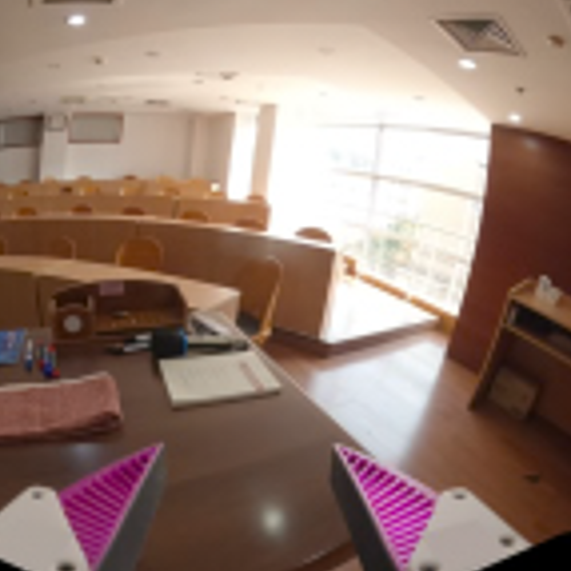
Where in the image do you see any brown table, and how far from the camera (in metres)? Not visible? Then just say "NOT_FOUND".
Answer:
(245, 473), 0.5 m
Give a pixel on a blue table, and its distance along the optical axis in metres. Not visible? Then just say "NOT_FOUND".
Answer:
NOT_FOUND
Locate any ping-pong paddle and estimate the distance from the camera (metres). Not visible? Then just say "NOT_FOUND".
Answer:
NOT_FOUND
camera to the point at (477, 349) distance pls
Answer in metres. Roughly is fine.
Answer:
Roughly 3.2 m from the viewpoint.
